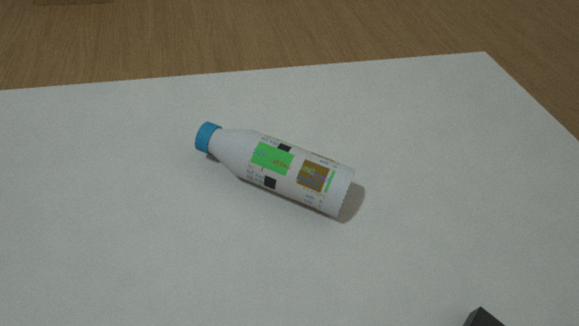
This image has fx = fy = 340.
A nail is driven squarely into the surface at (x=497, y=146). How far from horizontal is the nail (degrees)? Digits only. 90
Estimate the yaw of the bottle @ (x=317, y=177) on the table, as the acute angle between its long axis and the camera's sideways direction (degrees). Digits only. 24
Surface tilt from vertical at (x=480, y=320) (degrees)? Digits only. 89
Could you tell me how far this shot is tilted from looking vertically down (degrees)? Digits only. 40
